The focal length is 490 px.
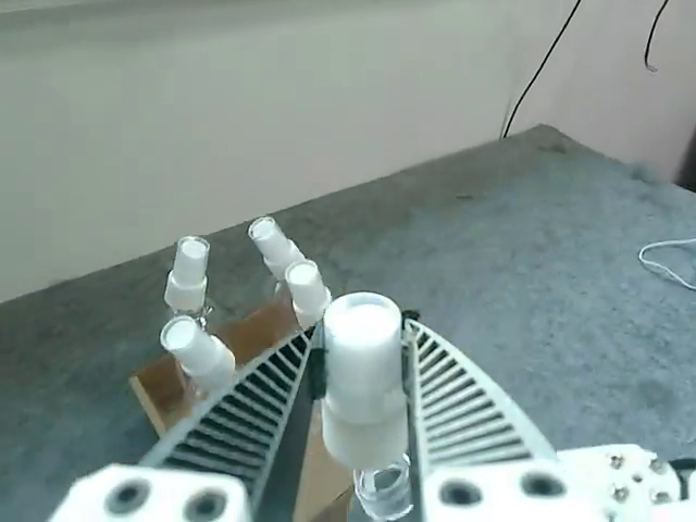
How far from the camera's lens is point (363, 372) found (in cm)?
12.2

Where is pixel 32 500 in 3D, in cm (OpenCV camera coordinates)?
(-19.5, 14.9, 30.3)

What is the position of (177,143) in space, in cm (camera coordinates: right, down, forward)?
(-15.7, -11.0, 45.7)

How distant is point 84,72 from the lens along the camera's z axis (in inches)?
15.20

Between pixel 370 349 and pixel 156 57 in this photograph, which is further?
pixel 156 57

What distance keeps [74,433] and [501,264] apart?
1.273 feet

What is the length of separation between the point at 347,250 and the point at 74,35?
0.957 feet

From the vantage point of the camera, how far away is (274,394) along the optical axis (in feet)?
0.345

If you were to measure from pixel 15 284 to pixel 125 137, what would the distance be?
167mm

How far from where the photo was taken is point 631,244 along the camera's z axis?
1.678 feet

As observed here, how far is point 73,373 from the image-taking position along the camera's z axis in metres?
0.381

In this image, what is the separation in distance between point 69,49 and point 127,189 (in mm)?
126

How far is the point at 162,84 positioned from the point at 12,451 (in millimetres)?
303

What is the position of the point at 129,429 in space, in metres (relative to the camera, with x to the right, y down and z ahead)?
(-0.151, 0.117, 0.343)

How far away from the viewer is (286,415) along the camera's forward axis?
0.099m

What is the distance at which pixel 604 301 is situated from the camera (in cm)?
44.3

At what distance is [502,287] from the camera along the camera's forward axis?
1.502 feet

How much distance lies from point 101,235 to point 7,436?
19.2 centimetres

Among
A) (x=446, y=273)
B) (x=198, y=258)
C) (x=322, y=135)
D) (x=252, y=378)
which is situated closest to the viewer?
(x=252, y=378)

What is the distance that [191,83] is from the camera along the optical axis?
436 millimetres

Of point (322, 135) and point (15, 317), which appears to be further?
point (322, 135)

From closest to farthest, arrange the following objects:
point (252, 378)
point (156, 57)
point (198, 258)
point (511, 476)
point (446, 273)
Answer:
point (511, 476) < point (252, 378) < point (198, 258) < point (156, 57) < point (446, 273)
